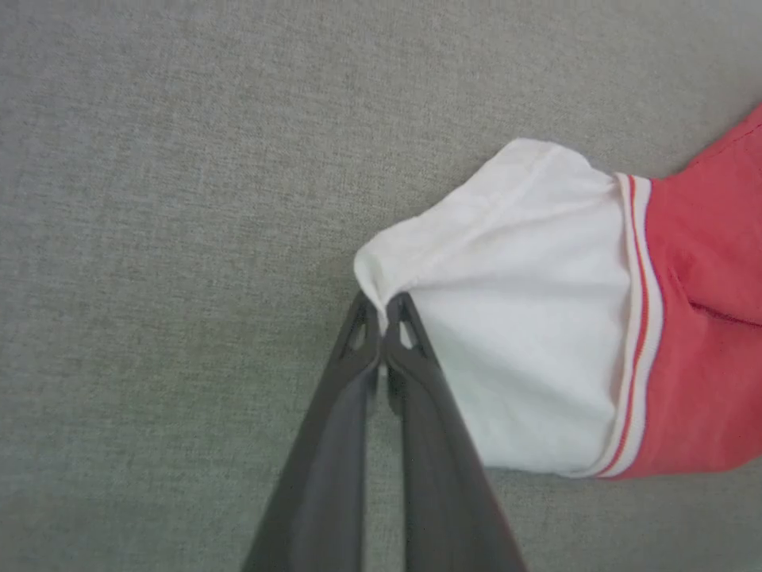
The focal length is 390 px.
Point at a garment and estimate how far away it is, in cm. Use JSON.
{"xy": [650, 308], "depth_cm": 15.4}
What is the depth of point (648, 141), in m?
0.194
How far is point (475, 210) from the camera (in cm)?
14.0
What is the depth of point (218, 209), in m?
0.133
